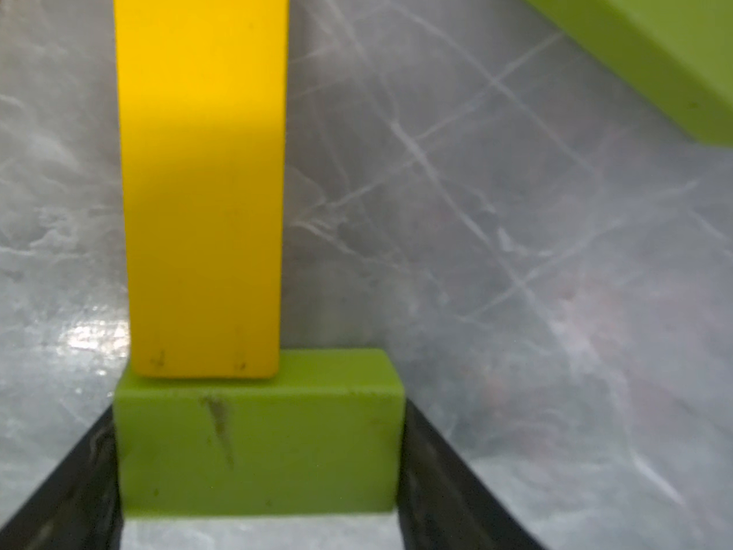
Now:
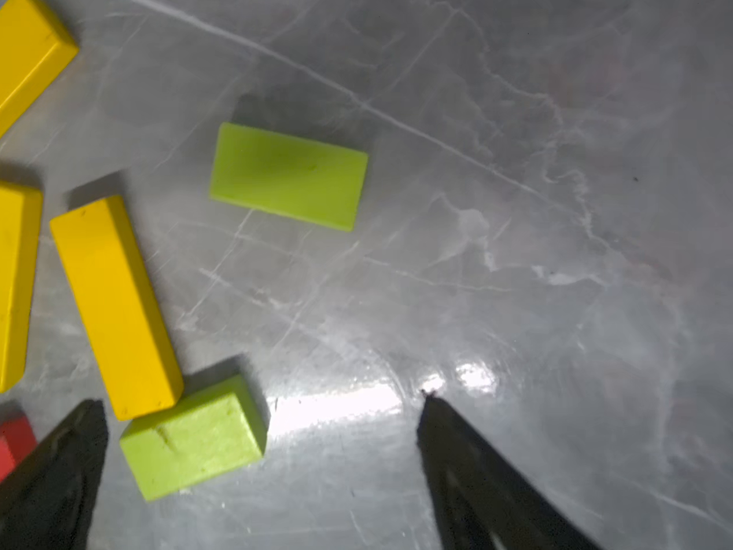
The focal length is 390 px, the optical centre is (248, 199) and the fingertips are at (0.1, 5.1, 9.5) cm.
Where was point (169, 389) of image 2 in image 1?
[277, 346]
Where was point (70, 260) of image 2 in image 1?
out of view
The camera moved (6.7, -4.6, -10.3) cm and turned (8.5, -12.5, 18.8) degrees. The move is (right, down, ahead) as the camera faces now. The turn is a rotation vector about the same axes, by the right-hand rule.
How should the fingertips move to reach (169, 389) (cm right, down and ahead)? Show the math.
Same point in image 1: (277, 346)
Lens distortion: small
Corrected for the turn = (277, 346) rotated by (-8.5, 12.5, -18.8) degrees = (433, 392)
Disparity in x = 433 - 169 = 264 px
Pixels from centre = 433 - 248 = 185 px
Depth = (focal length · move right - pixels from centre · move ahead) / disparity = (390 · 6.7 - 185 · (-10.3)) / 264 = (2613 - (-1905.5)) / 264 = 4518.5 / 264 = 17.1 cm
Right of the camera ≈ -3.5 cm
Down from the camera ≈ 7.8 cm
Offset = (right, down, depth) - fingertips = (-3.5, 7.8, 17.1) - (0.1, 5.1, 9.5) = (-3.6, 2.7, 7.6) cm
Between the fingers? no
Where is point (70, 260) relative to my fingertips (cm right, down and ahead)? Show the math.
Same point in image 1: out of view, so can't triangulate
Depth ≈ 17.6 cm
Right of the camera ≈ -8.1 cm
Down from the camera ≈ 2.6 cm
Offset = (right, down, depth) - fingertips = (-8.1, 2.6, 17.6) - (0.1, 5.1, 9.5) = (-8.2, -2.5, 8.1) cm
Between the fingers? no
